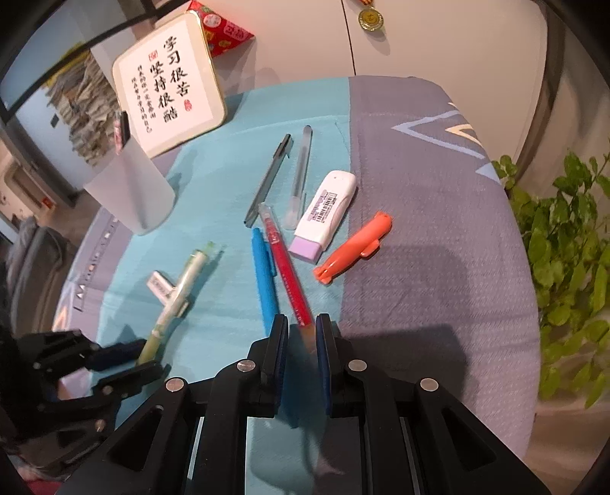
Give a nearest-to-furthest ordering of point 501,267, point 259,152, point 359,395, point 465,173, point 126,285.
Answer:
point 359,395 < point 501,267 < point 465,173 < point 126,285 < point 259,152

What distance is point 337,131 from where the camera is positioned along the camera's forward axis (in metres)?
0.234

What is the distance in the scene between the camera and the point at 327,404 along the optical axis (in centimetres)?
6.9

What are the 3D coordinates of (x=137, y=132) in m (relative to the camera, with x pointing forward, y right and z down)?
(0.296, -0.296, -0.228)

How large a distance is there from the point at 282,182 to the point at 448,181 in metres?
0.154

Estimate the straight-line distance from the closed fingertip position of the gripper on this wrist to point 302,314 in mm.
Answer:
14

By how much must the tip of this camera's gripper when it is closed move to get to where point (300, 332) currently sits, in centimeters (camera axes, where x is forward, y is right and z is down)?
(1.1, -0.3, 0.8)

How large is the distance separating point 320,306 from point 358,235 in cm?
5.3

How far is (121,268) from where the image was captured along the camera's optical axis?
0.697 feet

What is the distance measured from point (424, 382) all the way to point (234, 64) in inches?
29.26

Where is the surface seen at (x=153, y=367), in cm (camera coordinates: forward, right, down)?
(13.1, -10.7, 7.7)

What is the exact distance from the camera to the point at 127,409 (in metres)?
0.129

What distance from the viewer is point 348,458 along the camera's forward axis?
0.314 ft

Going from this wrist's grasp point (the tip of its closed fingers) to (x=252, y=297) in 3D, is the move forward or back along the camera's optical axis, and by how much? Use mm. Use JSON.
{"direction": "forward", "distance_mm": 30}

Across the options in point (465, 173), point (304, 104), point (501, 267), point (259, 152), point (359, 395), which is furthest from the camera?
point (304, 104)

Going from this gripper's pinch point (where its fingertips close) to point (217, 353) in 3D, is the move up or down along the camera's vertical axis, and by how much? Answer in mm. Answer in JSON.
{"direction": "down", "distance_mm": 27}

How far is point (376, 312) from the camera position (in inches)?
5.36

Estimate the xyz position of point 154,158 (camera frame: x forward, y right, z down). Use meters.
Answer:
(0.328, -0.262, -0.181)

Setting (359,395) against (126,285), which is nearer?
(359,395)

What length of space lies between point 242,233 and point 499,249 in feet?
0.682

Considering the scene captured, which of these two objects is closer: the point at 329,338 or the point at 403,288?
the point at 329,338

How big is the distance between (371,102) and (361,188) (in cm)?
17.6

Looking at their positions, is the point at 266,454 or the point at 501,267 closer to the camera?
the point at 266,454

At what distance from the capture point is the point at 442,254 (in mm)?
143

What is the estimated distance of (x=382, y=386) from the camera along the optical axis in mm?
66

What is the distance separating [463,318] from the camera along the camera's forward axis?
0.119 meters

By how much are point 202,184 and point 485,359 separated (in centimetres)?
30.7
